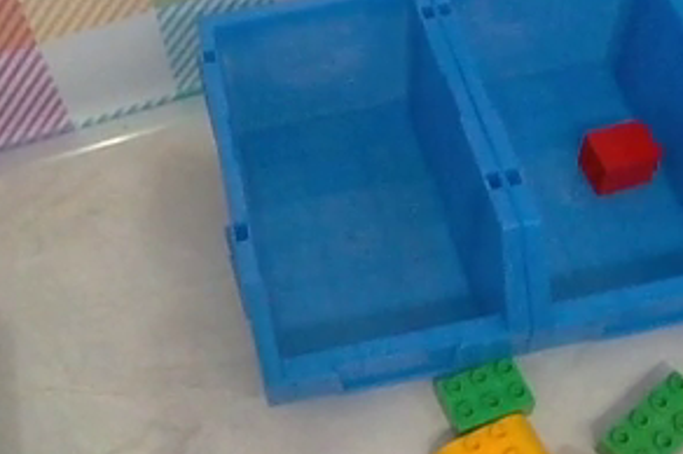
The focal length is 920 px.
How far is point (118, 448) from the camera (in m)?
0.56
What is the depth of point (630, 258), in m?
0.59
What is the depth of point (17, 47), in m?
0.66
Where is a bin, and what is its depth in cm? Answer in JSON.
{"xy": [384, 303], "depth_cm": 59.1}
